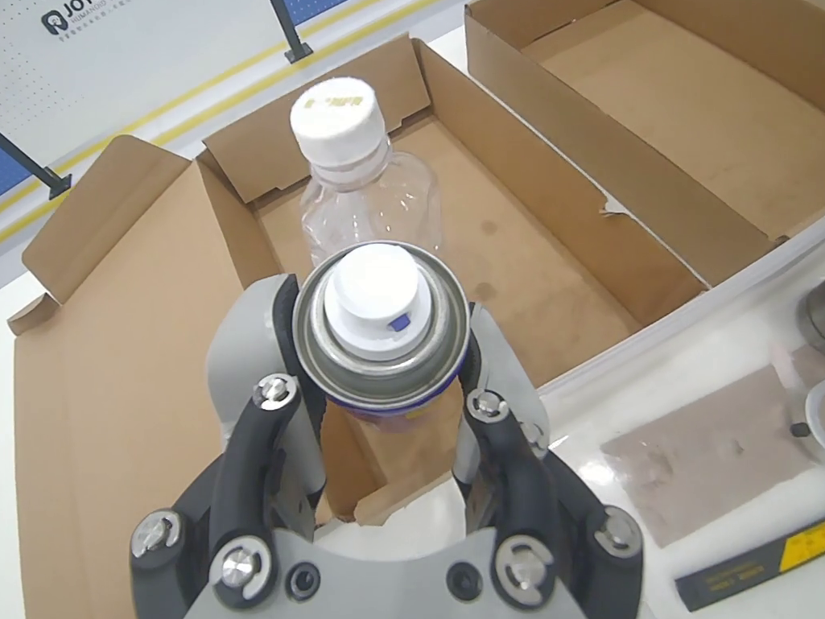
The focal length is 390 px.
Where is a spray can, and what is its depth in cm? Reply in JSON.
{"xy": [381, 314], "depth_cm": 8.4}
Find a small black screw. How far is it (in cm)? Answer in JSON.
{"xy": [464, 579], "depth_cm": 6.0}
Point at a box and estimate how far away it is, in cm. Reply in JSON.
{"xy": [722, 75], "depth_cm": 32.2}
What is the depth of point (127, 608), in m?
0.22
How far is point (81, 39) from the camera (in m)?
1.60
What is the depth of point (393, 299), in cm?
8.5
